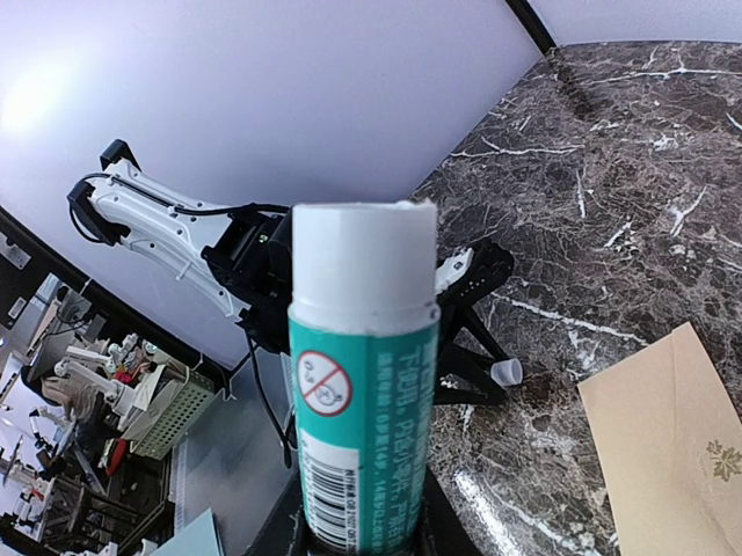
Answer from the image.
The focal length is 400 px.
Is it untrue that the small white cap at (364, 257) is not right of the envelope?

no

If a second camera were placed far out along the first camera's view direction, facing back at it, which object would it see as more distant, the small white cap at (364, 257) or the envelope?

the small white cap

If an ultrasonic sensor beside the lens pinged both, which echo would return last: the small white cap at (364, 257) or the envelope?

the envelope

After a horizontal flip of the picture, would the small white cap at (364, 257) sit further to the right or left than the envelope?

right

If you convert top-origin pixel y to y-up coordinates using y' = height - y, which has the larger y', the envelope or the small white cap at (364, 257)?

the small white cap

